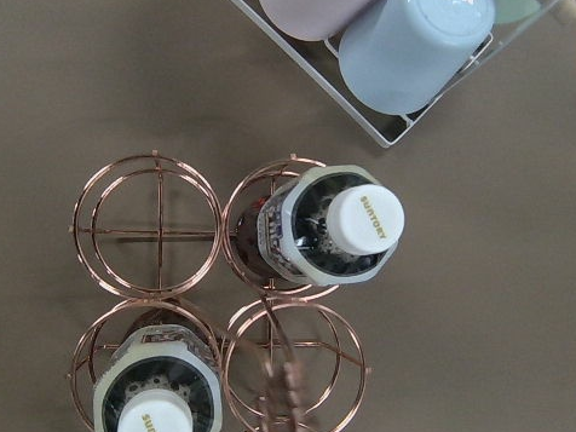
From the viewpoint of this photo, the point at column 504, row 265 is 48 cm away.
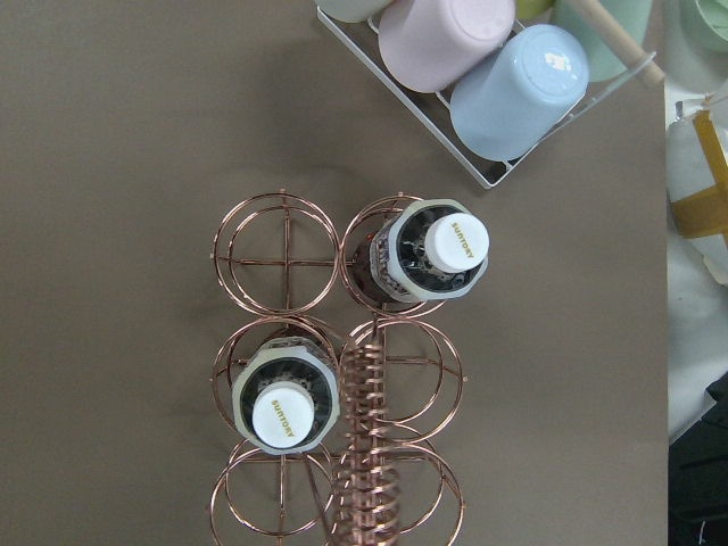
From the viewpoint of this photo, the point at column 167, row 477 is 44 cm away.
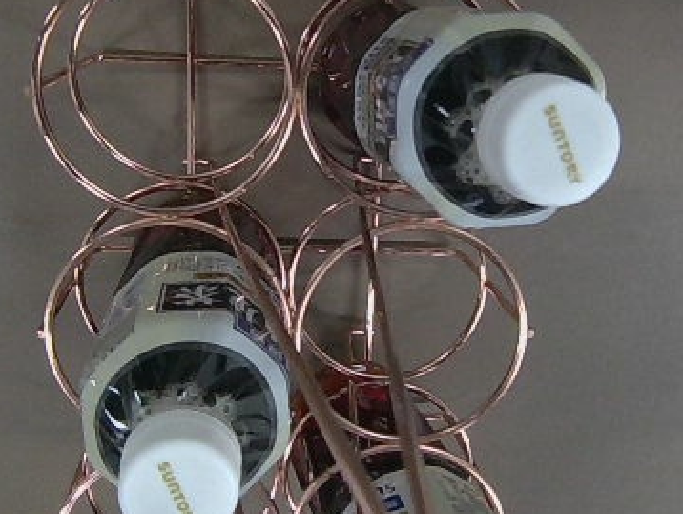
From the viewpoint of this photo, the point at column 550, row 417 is 47 cm away.
